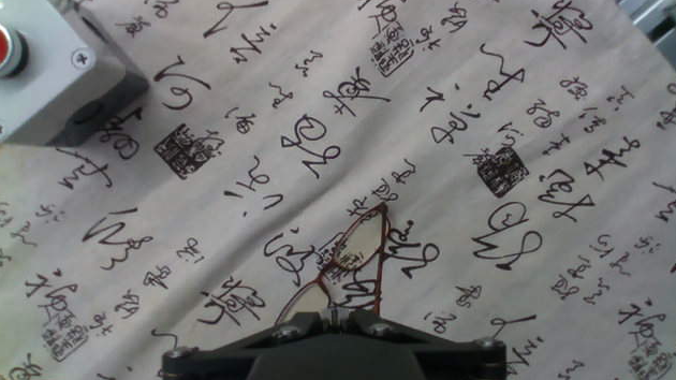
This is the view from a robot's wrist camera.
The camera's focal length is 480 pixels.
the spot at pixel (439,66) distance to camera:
0.350 m
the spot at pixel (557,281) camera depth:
0.362 m
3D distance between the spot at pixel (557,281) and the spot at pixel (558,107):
0.129 m
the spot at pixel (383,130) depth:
0.350 m
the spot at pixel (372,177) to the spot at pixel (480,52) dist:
0.120 m
